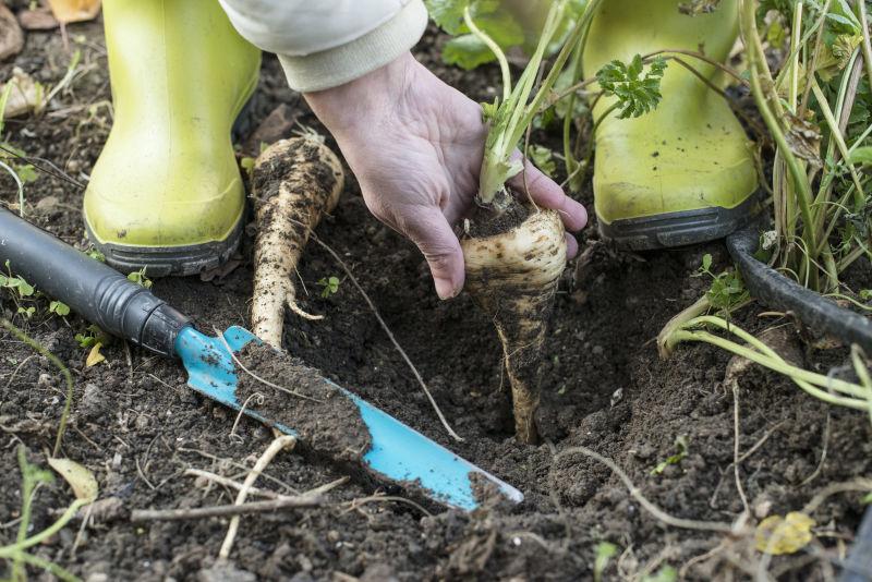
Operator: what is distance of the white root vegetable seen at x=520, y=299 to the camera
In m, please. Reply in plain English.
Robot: Relative to the camera, the white root vegetable seen at x=520, y=299 sits at a depth of 0.774 metres.
